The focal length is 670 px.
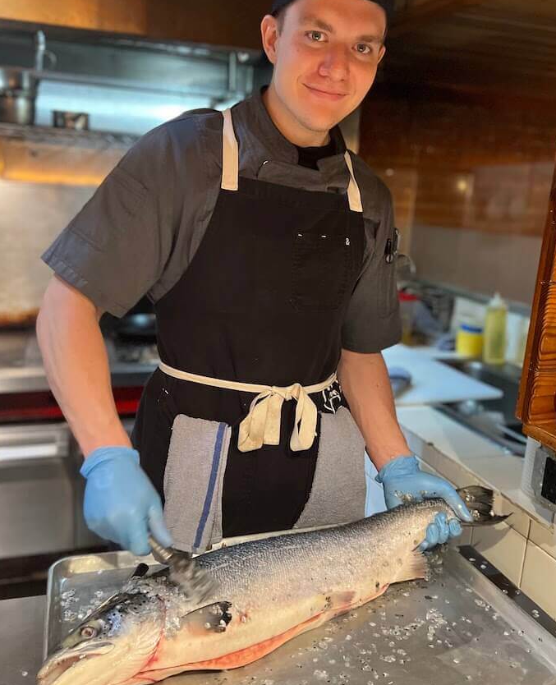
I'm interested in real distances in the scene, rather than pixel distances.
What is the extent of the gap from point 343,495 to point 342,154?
75 cm

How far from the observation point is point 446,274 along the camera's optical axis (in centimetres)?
334

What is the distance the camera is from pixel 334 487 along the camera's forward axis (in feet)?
4.83

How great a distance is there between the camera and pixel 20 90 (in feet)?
8.91

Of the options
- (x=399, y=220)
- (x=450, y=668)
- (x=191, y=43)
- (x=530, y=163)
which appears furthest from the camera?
(x=399, y=220)

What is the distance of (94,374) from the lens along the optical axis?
119 cm

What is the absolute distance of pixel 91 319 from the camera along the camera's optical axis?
1.21 meters

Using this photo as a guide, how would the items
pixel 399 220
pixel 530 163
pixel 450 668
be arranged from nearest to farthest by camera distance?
pixel 450 668
pixel 530 163
pixel 399 220

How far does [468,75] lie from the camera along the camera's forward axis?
2.33 m

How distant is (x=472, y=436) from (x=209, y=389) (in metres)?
0.86

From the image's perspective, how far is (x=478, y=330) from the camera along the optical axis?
9.46 ft

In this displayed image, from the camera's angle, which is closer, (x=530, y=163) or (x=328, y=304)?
(x=328, y=304)

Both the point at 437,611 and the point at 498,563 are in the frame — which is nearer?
the point at 437,611

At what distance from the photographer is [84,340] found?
3.90 ft

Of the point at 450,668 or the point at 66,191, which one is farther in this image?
the point at 66,191

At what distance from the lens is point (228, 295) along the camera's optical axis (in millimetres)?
1327

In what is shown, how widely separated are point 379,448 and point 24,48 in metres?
2.39

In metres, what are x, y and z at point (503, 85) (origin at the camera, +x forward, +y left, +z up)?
(2.37, -0.80, 0.91)

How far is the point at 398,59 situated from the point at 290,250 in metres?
1.24

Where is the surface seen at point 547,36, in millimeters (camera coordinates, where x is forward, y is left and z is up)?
(1747, -707, 804)

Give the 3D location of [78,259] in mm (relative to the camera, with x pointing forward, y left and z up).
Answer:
(1193, 357, 148)

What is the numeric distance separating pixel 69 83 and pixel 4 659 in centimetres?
260

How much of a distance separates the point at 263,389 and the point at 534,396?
0.52 metres
